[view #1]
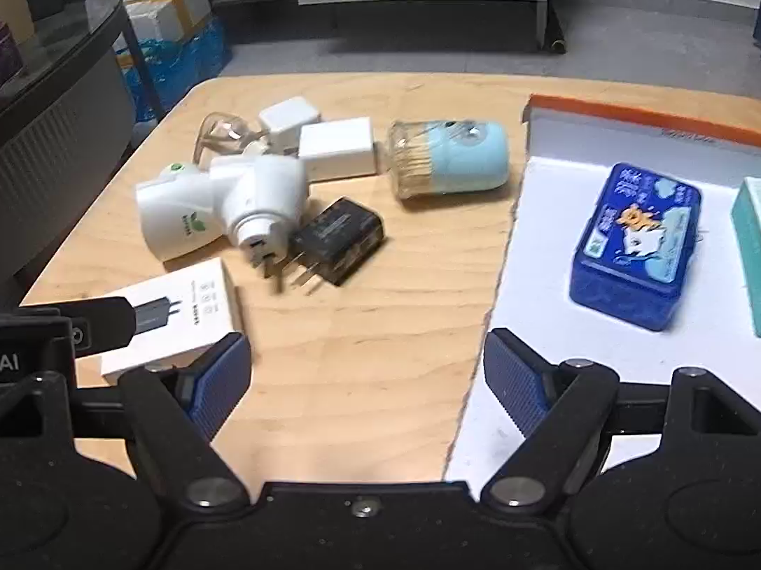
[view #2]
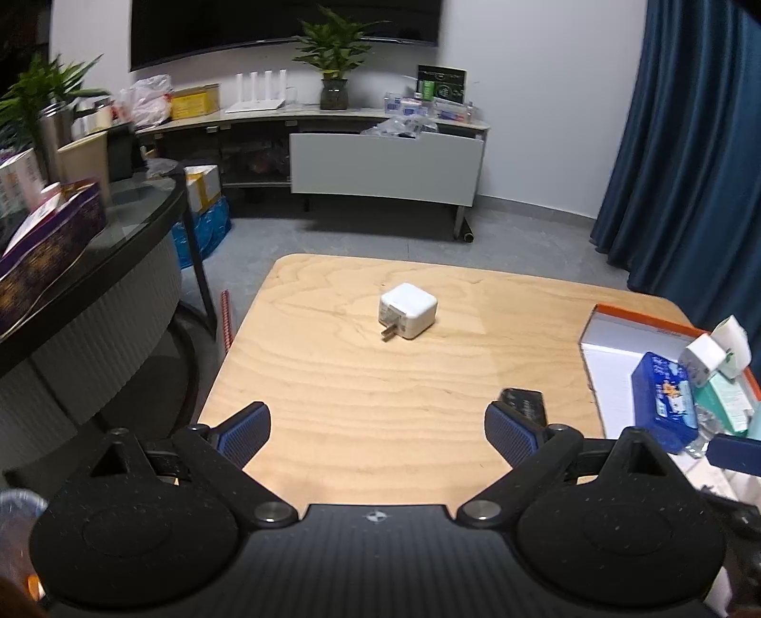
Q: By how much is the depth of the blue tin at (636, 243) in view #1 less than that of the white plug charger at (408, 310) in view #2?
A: 2.1 inches
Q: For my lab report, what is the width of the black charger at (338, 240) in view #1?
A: Approx. 1.5 inches
